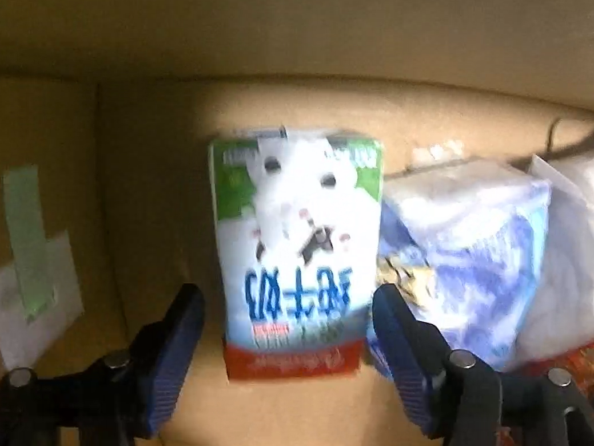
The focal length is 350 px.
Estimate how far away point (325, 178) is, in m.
0.109
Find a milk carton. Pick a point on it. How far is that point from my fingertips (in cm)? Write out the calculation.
Where the fingertips would meet: pixel (285, 285), depth ≈ 13.1 cm
Milk carton: pixel (295, 197), depth ≈ 10.8 cm
Ahead = object depth - fingertip depth = 10.8 - 13.1 = -2.3 cm
Right of the fingertips ≈ 0.3 cm
Down from the fingertips ≈ -3.4 cm
Straight-line distance = √(ahead² + right² + down²) = √((-2.3)² + 0.3² + (-3.4)²) = 4.1 cm
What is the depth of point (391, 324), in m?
0.096
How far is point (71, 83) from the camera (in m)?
0.111
